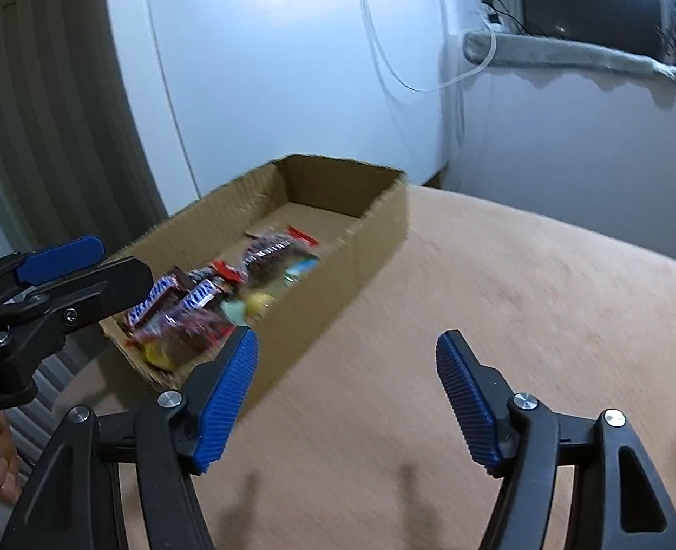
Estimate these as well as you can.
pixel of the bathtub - Not visible.
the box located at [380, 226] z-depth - 254 millimetres.
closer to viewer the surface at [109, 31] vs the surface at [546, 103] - The surface at [109, 31].
